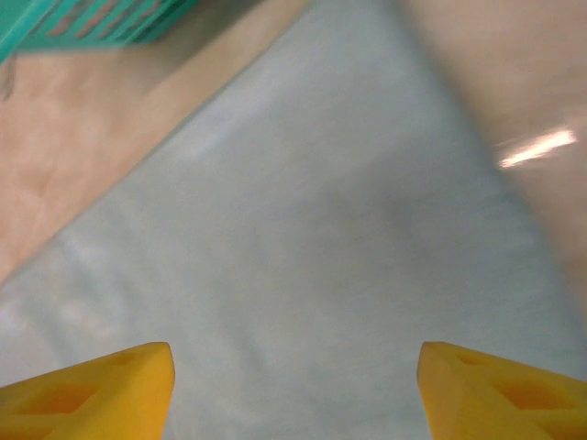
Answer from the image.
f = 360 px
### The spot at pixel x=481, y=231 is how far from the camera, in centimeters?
17.4

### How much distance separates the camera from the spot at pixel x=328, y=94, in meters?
0.191

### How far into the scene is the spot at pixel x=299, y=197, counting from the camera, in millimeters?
209

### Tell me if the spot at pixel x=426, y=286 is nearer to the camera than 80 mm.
Nope

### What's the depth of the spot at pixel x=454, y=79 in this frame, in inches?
6.5

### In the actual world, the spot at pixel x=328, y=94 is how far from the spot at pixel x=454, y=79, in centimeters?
6.1

